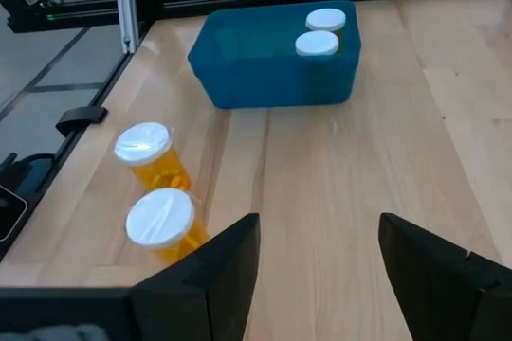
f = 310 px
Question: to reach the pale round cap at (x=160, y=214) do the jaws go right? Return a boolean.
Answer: false

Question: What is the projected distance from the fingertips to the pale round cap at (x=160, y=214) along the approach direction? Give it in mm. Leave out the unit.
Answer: 86

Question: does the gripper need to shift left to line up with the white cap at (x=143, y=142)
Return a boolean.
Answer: true

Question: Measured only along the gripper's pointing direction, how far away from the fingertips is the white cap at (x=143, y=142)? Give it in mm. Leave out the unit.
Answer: 148

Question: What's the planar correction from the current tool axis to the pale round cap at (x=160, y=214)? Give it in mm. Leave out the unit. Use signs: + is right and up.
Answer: (-97, -42)

